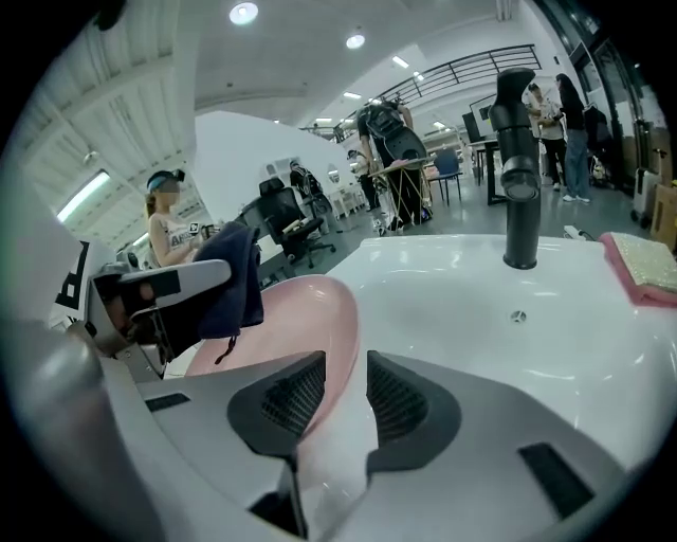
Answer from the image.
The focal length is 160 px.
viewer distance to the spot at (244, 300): 15 cm.
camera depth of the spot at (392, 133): 121 cm.
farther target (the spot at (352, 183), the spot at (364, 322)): The spot at (352, 183).
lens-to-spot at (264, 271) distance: 89 cm.
